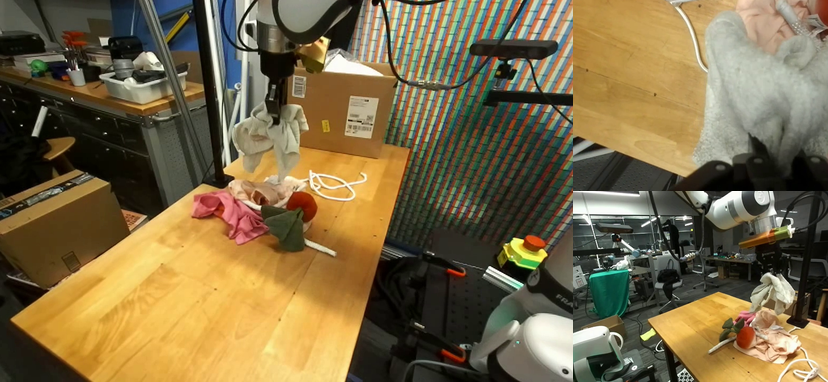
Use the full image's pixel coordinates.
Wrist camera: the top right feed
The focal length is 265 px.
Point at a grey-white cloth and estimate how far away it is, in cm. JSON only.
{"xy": [765, 79], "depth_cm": 14.4}
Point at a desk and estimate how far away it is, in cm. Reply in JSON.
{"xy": [610, 54], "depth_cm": 46.2}
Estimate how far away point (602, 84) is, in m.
0.488
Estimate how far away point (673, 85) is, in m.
0.458
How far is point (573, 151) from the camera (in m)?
1.047
